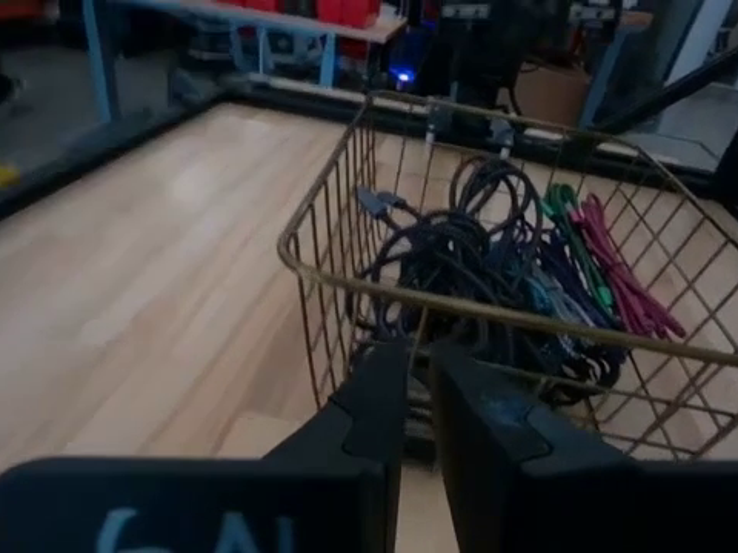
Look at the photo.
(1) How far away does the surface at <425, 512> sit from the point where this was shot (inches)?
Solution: Approximately 9.6 inches.
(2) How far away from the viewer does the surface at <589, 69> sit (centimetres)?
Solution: 231.3 centimetres, roughly.
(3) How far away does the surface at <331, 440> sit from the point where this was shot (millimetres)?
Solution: Somewhere near 63 millimetres.
